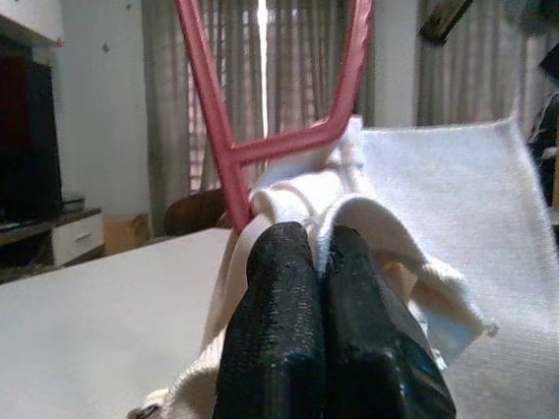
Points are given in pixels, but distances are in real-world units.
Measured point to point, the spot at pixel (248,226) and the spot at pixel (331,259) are 34 mm apart.
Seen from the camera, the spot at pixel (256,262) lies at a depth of 76 mm.
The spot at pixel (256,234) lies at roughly 99 mm from the camera.
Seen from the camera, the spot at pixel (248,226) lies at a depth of 105 mm.
